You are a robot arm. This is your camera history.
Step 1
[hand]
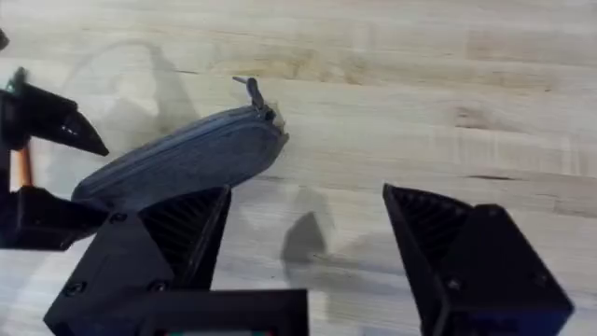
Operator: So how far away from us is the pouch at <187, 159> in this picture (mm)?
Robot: 358 millimeters
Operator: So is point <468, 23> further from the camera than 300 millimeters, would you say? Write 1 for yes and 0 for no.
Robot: 1
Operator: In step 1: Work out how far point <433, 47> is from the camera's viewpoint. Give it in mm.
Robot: 439 millimeters
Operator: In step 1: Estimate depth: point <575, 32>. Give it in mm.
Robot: 425 millimeters
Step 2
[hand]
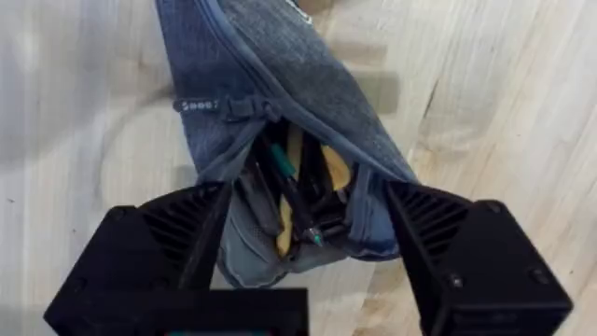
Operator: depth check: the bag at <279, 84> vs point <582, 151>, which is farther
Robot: Point <582, 151>
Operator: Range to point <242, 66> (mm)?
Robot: 195 millimeters
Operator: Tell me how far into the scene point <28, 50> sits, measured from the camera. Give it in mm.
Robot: 225 millimeters
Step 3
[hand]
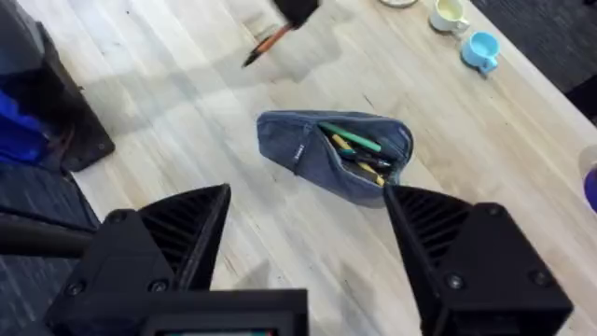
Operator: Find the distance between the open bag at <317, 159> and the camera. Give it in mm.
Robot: 491 millimeters
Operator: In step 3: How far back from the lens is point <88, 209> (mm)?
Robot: 1305 millimeters
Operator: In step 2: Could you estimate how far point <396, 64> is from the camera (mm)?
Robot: 251 millimeters
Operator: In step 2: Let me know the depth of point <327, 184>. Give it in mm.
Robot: 234 millimeters
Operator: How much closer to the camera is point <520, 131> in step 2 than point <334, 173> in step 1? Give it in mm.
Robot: 136 millimeters
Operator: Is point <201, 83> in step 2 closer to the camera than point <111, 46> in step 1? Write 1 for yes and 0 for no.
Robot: 1
